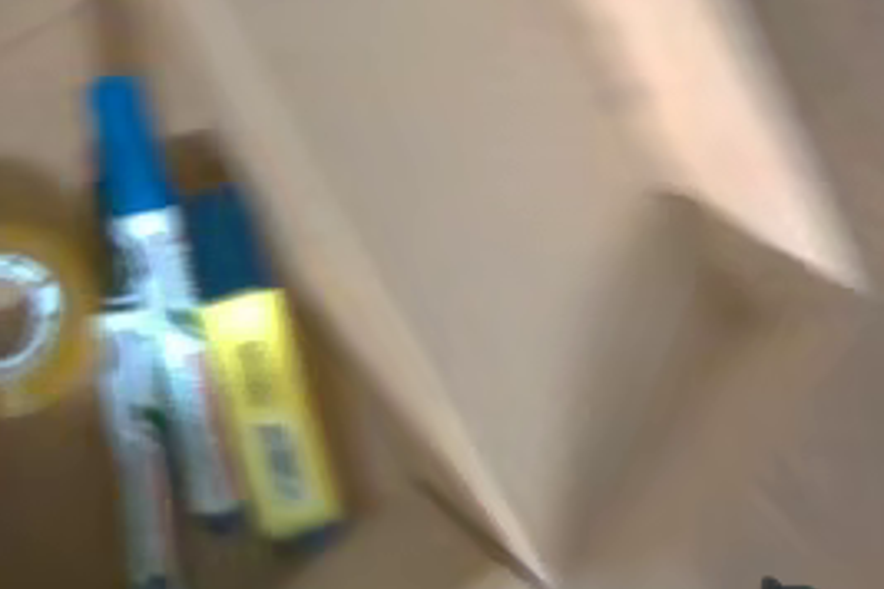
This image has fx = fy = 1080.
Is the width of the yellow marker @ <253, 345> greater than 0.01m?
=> yes
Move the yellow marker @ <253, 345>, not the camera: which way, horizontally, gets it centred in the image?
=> right
